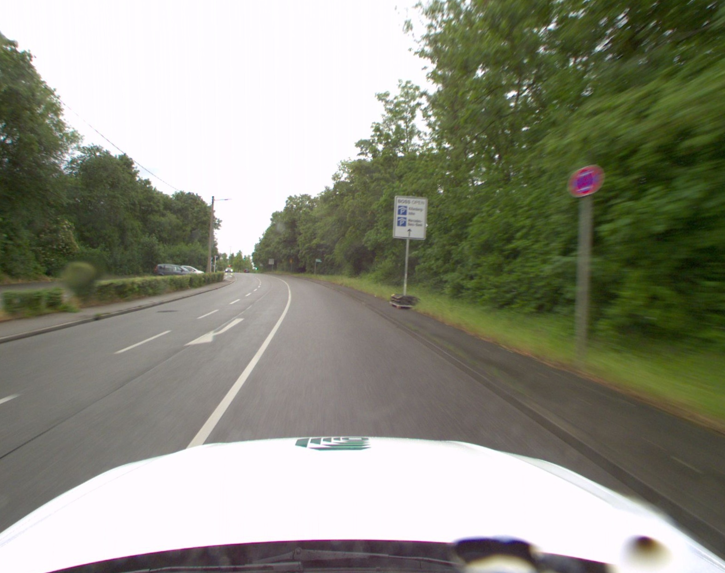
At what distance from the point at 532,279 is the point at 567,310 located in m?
2.57

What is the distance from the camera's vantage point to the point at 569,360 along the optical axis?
689cm

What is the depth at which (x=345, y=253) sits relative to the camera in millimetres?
46417

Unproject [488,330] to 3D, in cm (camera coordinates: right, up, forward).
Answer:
(265, -92, 985)

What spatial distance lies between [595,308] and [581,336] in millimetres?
708

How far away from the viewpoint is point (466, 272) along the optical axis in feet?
61.6

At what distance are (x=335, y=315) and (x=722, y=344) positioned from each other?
9577mm

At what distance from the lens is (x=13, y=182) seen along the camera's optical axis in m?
33.3

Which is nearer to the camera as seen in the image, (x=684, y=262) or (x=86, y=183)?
(x=684, y=262)

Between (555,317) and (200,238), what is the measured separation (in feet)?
242

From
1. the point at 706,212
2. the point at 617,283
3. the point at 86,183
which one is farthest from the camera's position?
the point at 86,183

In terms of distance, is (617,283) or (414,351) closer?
(414,351)

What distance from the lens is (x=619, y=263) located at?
9292mm

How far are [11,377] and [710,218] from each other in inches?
437

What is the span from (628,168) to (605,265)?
6.76 feet

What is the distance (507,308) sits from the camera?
14.2 meters

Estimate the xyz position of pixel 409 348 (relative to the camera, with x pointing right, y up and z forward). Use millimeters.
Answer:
(881, -1169, 8812)

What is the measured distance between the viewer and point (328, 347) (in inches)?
346

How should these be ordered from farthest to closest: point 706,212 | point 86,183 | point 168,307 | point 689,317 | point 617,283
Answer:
point 86,183 → point 168,307 → point 617,283 → point 689,317 → point 706,212

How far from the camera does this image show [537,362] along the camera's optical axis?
23.4 feet

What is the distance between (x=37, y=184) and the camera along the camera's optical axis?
3250cm

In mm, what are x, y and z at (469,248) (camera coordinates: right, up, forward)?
(3886, 1414, 16930)

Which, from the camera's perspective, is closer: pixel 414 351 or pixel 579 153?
pixel 414 351
